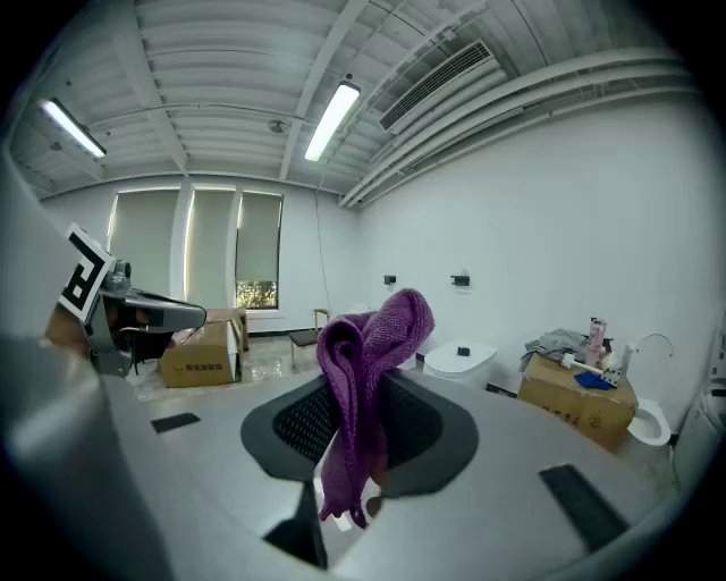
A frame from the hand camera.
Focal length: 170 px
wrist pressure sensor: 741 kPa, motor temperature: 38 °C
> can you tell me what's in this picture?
it's a fisheye view of a white-walled room with cardboard boxes, toilets and a chair, with a gripper holding a purple cloth in front.
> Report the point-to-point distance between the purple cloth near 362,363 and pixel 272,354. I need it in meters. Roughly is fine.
2.5
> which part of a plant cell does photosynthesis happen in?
the chloroplast
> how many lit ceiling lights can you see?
there are two lit ceiling lights.
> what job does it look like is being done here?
it looks like a gripper is picking up or moving a piece of fabric, maybe for cleaning.
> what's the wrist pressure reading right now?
741 kPa
